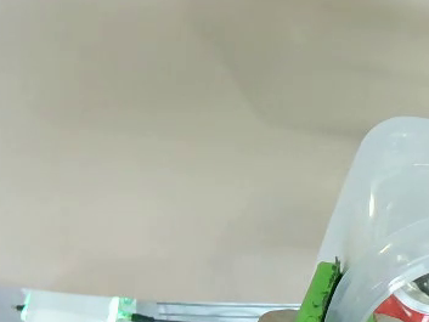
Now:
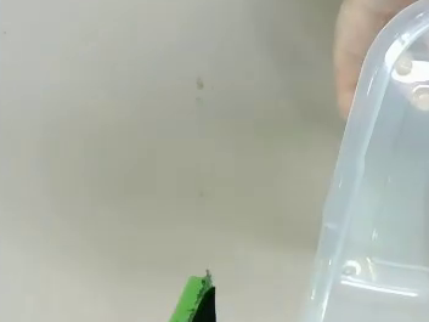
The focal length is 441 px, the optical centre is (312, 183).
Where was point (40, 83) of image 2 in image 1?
out of view
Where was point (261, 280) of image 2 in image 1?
[192, 57]
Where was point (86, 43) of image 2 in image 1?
out of view
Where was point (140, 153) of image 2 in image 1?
out of view
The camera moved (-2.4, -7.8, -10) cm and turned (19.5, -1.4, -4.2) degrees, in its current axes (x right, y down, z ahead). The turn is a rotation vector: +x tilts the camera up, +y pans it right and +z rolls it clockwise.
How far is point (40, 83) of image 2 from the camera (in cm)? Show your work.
In image 1: out of view, so can't triangulate
Estimated depth: about 32.3 cm
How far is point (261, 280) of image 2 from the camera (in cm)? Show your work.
In image 1: (192, 57)
Lens distortion: too large to triangulate
Estimated depth: about 38.9 cm
